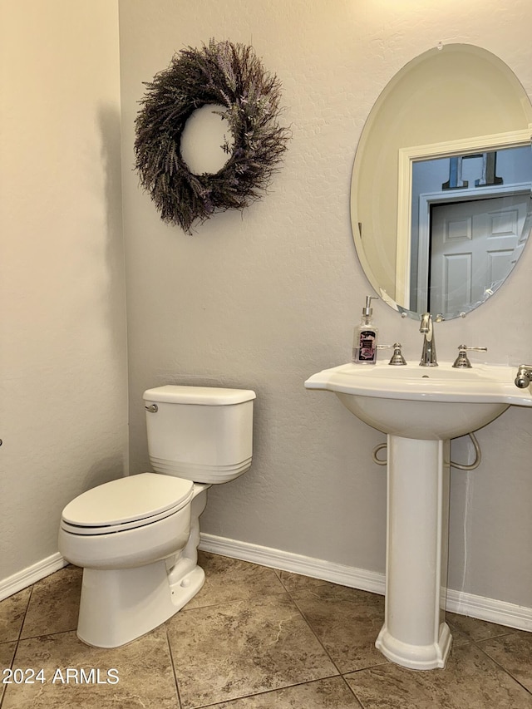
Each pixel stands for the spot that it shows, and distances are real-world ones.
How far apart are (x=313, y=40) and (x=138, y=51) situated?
82cm

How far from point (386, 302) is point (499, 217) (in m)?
0.43

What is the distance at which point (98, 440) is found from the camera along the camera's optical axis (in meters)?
2.26

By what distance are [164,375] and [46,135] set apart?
1.04 metres

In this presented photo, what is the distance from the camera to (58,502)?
207cm

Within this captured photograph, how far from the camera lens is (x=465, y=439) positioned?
5.66ft

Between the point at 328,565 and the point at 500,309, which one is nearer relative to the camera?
the point at 500,309

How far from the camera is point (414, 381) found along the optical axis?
4.54 ft

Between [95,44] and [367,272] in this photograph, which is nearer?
[367,272]

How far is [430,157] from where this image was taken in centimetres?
173

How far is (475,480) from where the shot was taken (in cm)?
172

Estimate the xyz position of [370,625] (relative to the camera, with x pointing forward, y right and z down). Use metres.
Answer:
(1.70, 0.33, 0.87)

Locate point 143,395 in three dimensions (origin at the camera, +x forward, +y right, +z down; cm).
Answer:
(218, -50, 17)

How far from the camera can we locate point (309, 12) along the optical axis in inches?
74.6

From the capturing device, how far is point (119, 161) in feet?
7.63

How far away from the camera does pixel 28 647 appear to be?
1.59 metres

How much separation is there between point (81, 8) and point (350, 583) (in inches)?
96.8

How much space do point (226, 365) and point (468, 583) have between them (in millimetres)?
1160

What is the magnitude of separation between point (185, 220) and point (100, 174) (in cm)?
44

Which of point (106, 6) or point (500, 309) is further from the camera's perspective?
point (106, 6)

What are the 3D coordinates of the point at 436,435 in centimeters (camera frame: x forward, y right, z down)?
(138, 44, 21)
